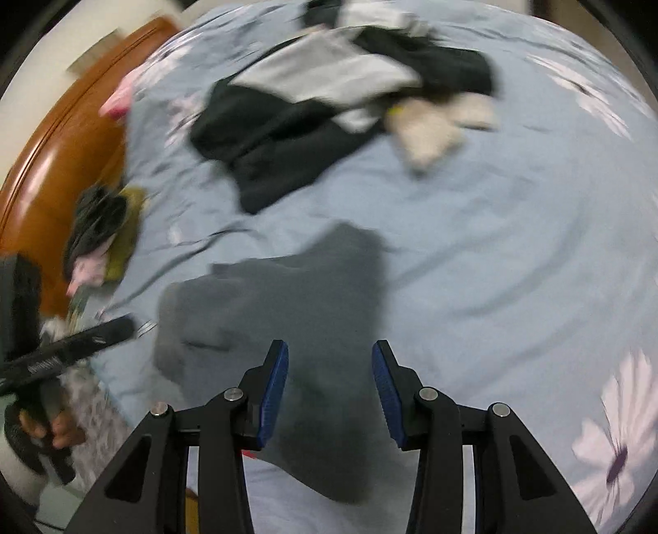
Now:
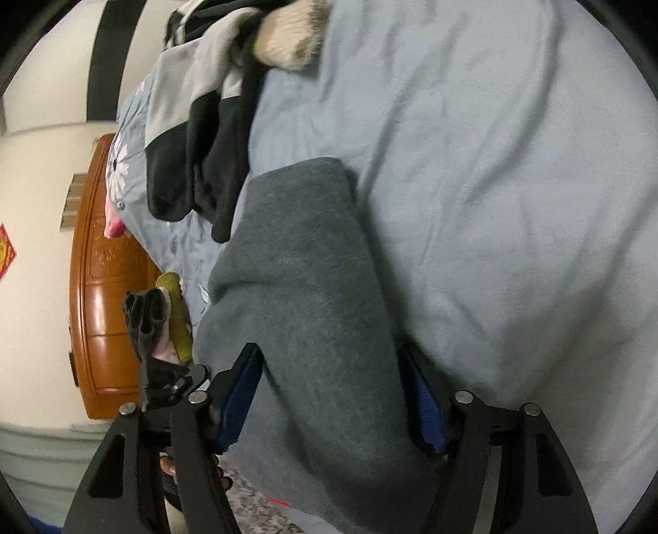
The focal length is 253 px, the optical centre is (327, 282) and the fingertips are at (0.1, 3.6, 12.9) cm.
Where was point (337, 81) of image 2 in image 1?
[429, 198]
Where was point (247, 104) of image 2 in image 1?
[353, 143]
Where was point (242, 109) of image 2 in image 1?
[347, 143]
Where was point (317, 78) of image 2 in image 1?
[418, 181]
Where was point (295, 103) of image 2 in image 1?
[389, 180]
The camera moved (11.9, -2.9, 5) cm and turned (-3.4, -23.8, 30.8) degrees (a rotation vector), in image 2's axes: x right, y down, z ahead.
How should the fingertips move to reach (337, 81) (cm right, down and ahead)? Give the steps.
Same point in image 1: (429, 198)
Lens distortion: noticeable, but triangulation still works here
Without the rotation = (429, 198) rotated by (3.4, 23.8, -30.8) degrees = (495, 71)
Disparity in x = 495 − 337 = 158 px
Pixels from centre = 495 − 327 = 168 px
Depth = (focal length × move right − pixels from centre × move ahead) / disparity = (253 × 11.9 − 168 × 5) / 158 = (3010.7 − 840) / 158 = 2170.7 / 158 = 13.7 cm
Right of the camera ≈ 0.7 cm
Down from the camera ≈ -14.2 cm
Offset = (right, down, depth) − fingertips = (0.7, -14.2, 13.7) − (0.1, 3.6, 12.9) = (0.6, -17.8, 0.8) cm
Would closing now pinch that exact spot? no
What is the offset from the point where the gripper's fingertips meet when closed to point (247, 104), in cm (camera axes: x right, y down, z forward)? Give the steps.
Same point in image 1: (353, 143)
Lens distortion: too large to triangulate
Depth ≈ 19.7 cm
Right of the camera ≈ -7.9 cm
Down from the camera ≈ -17.8 cm
Offset = (right, down, depth) − fingertips = (-7.9, -17.8, 19.7) − (0.1, 3.6, 12.9) = (-8.0, -21.4, 6.8) cm
Would closing now pinch that exact spot? no
